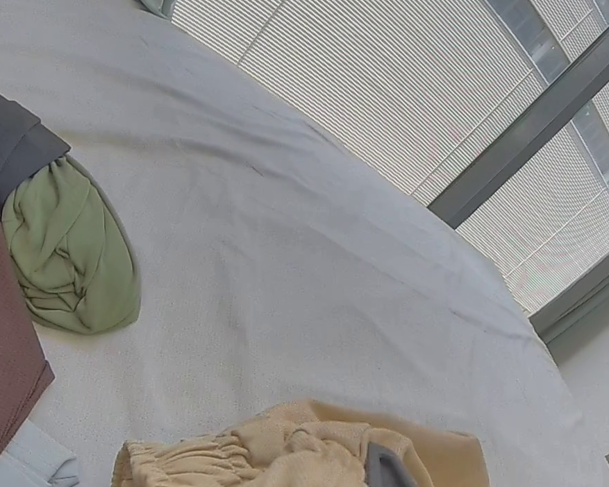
### quick check: the spot at [226, 189] or the spot at [448, 62] closer to cam?
spot at [226, 189]

### Depth of the spot at [430, 62] from the viewer in cm? Leave out the unit.
115.7

### Work out how far the spot at [405, 386] is from the camera's viewpoint. I need it in cm. Leave out the unit.
41.4

